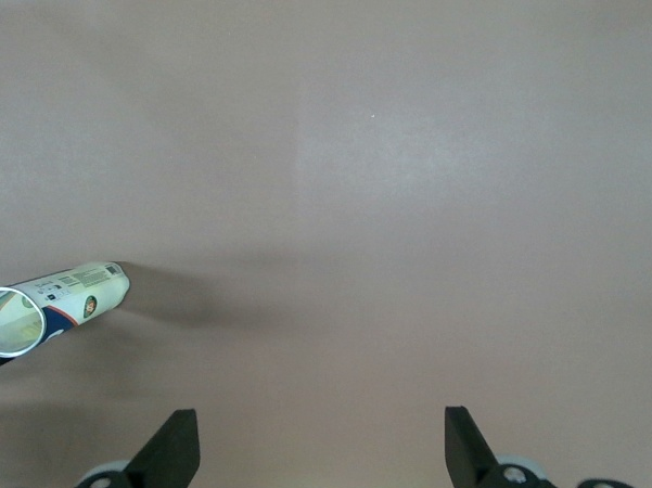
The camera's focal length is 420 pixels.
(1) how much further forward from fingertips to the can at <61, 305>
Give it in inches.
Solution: Approx. 11.6 in.
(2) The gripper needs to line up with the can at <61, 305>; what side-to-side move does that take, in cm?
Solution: It's 30.3 cm left.
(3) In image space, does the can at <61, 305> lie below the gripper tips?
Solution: No.
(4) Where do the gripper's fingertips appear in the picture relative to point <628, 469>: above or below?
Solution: In the picture, the gripper's fingertips are above point <628, 469>.
